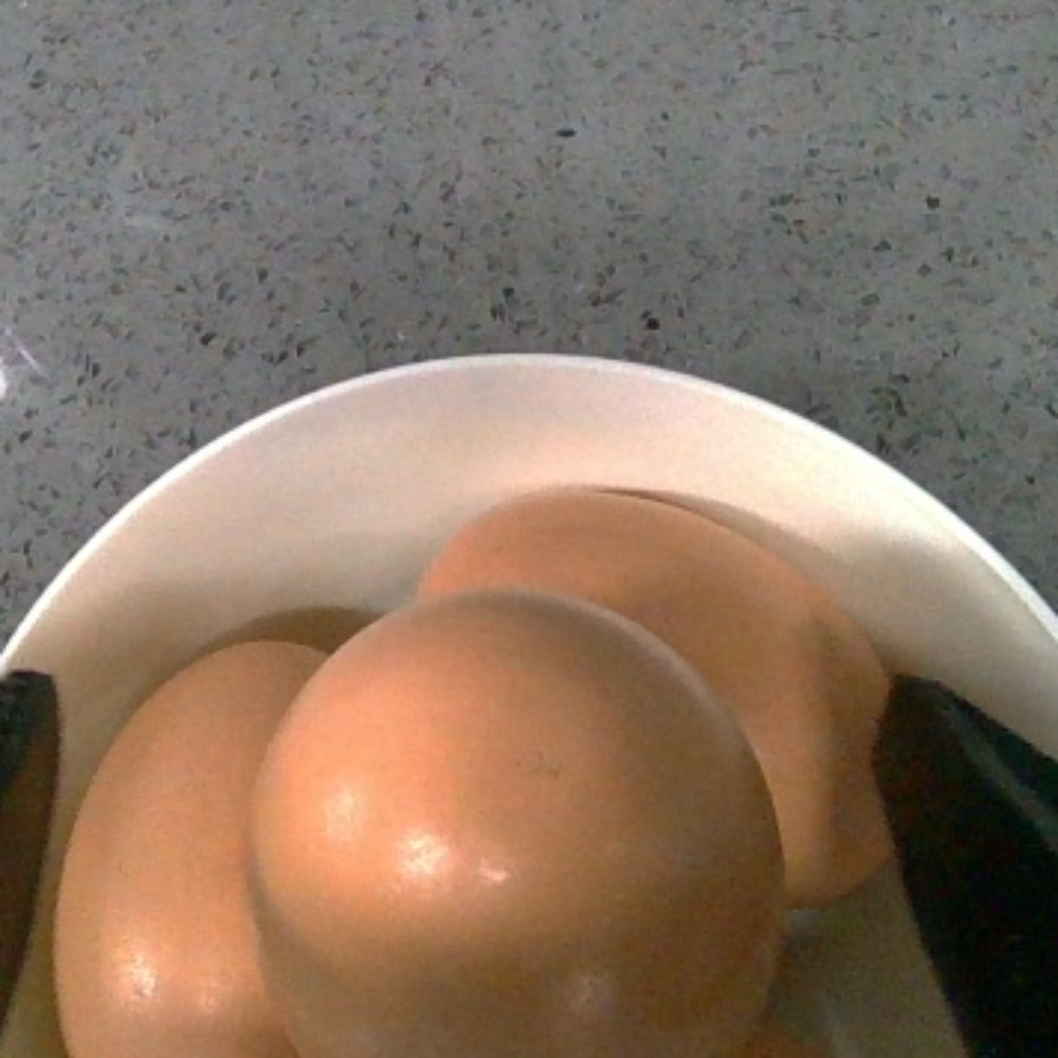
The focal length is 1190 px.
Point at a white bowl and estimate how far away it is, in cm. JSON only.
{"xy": [307, 518], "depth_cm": 13.9}
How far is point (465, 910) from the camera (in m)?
0.08
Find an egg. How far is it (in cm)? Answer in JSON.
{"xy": [512, 863], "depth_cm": 7.6}
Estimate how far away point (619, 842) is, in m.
0.08
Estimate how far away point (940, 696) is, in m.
0.09
